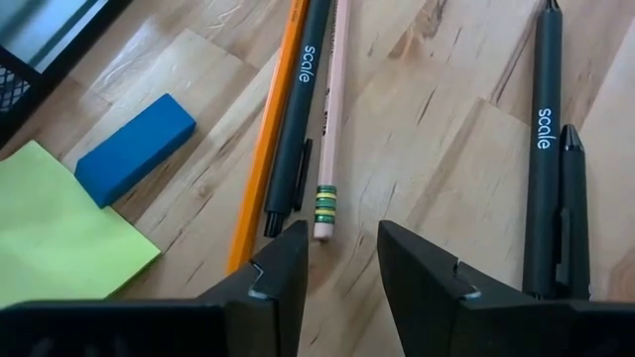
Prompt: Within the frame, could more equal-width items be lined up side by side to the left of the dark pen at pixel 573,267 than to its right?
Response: Yes

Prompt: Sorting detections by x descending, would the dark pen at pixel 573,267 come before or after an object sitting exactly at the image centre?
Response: Before

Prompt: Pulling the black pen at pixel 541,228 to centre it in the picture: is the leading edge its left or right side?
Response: Left

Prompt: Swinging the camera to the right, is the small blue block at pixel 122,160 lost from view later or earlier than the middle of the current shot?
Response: Earlier

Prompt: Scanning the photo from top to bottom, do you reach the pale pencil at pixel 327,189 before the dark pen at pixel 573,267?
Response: Yes

